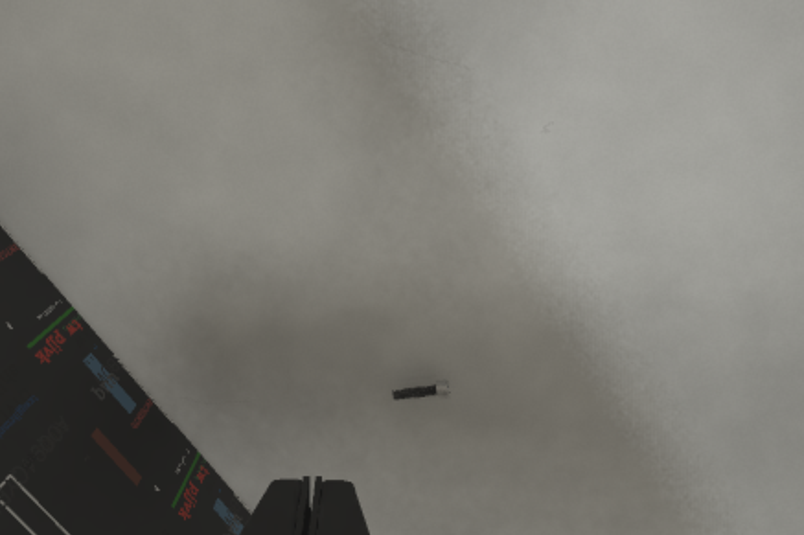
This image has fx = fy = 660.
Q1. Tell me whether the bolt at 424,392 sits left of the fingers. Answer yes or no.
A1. No.

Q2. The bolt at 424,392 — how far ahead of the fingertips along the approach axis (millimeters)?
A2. 95 millimeters.

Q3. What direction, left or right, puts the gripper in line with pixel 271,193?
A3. Left.

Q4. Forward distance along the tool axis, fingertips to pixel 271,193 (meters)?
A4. 0.104 meters.

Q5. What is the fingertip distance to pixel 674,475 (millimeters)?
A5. 166 millimeters.

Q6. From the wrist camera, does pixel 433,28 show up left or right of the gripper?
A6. Right.

